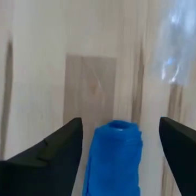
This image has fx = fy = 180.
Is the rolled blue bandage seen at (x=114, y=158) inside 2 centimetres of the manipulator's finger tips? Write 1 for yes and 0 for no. 0
